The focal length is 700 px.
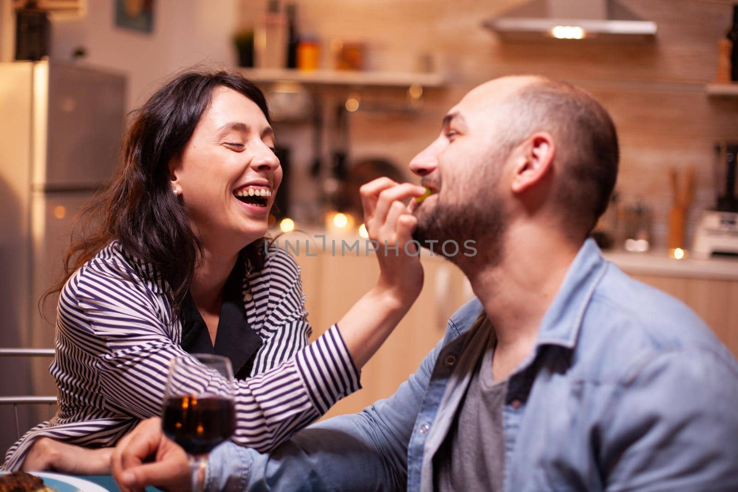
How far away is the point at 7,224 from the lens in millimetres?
2562

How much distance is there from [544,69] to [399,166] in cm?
90

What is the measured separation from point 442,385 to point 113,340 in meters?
0.54

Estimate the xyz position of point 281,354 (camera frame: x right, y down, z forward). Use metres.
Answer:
(-0.17, 0.21, 1.37)

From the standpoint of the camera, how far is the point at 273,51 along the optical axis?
368 centimetres

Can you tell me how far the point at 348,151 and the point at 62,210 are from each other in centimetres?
167

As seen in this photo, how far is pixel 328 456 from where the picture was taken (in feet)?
3.79

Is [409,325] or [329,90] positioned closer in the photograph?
[409,325]

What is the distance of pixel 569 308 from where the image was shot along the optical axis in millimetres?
935

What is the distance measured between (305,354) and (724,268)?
7.99 ft

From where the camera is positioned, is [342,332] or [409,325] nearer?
[342,332]

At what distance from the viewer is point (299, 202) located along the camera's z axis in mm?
3979

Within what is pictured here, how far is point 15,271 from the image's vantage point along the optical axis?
2.53 meters

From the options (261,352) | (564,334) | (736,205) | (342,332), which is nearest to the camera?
(564,334)

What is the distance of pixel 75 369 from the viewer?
132 centimetres

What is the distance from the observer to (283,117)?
3.81 metres

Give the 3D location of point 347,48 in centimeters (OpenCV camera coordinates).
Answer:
(-11, -104, 369)

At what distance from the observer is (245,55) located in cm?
380

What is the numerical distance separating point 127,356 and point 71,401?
316 mm

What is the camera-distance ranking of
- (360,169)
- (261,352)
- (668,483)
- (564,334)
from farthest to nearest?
(360,169) → (261,352) → (564,334) → (668,483)

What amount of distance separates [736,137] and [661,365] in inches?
121

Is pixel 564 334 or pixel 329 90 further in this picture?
pixel 329 90

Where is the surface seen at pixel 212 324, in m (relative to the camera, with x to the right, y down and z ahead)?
(-0.33, 0.17, 1.49)
